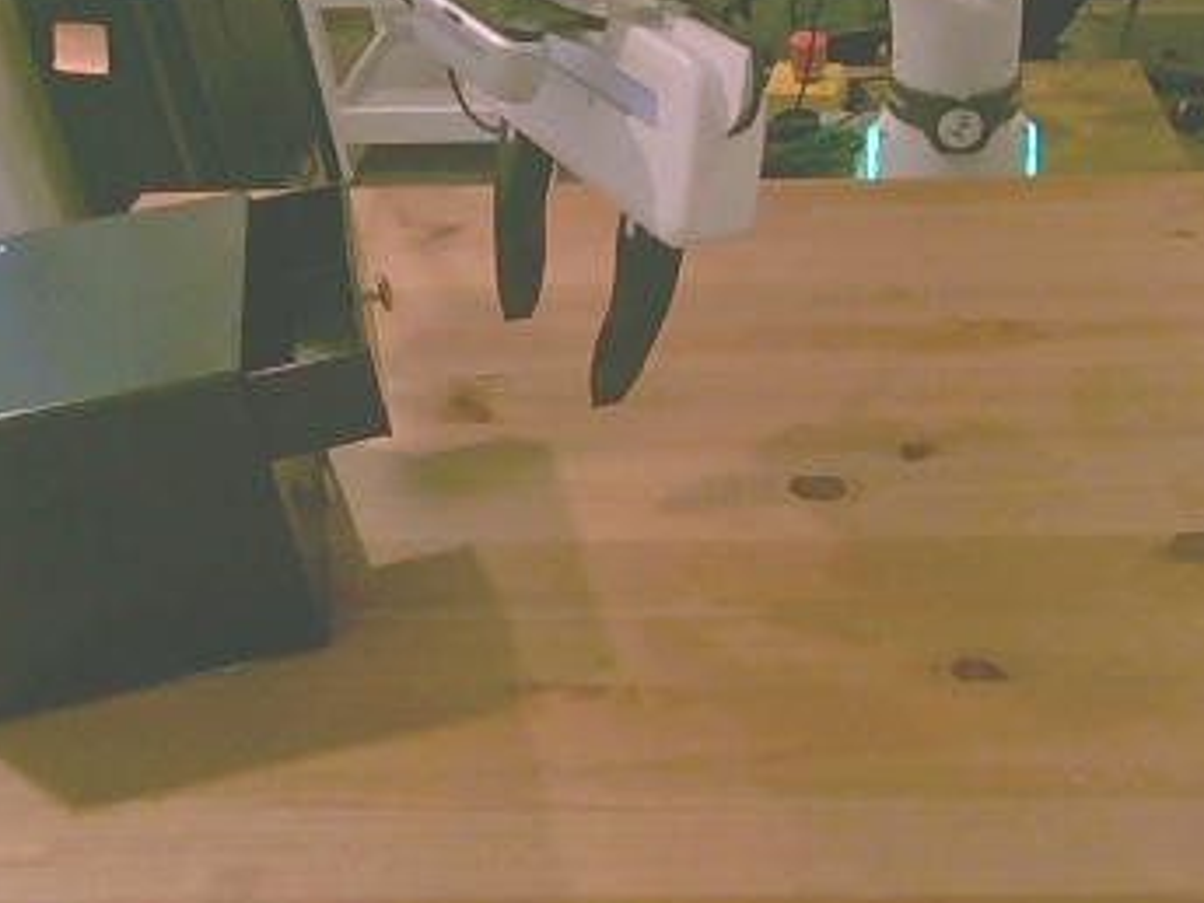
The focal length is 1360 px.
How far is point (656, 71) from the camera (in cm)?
51.2
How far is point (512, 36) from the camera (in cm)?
60.2
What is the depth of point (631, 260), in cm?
55.4
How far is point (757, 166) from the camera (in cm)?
51.8
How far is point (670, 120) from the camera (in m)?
0.508
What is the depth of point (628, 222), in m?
0.553
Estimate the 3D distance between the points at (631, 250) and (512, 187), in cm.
10.5
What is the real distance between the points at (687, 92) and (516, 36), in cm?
13.6
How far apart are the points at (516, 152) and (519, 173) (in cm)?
1.0
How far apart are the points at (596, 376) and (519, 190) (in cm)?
10.1
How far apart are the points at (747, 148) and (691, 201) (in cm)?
3.0
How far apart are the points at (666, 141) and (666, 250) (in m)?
0.063
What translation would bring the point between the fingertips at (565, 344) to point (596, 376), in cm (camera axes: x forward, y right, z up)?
-4.4, 2.0, -1.2
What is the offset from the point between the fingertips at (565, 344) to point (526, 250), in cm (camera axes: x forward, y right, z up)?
1.4, -2.0, 4.4
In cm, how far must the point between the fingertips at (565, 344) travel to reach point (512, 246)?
5.3
